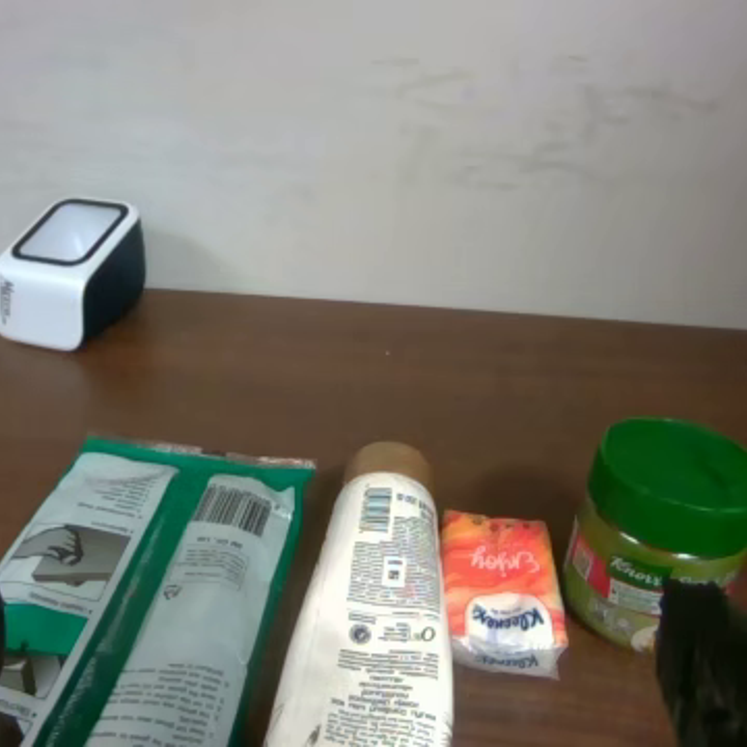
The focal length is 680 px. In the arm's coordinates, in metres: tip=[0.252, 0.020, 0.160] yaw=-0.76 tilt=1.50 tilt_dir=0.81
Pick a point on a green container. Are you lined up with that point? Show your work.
Green container: at (673, 509)
Spot straight below the gripper: below the picture
Error right in the picture ≈ 0.138 m
Error up in the picture ≈ 0.135 m
Picture right, in the arm's axes = (cos(yaw), sin(yaw)) = (cos(-0.76), sin(-0.76)) = (0.725, -0.689)
Picture up, in the arm's axes = (-sin(yaw), cos(yaw)) = (0.689, 0.725)
Move = error right × picture right + error up × picture up = 0.138 × (0.725, -0.689) + 0.135 × (0.689, 0.725) = (0.193, 0.003) m
Target = tip + move = (0.252, 0.020) + (0.193, 0.003) = (0.445, 0.023) m
Distance to move = √(0.193² + 0.003²) = 0.193 m
Lined up (within 0.02 m)? 0.193 ≥ 0.02, so no
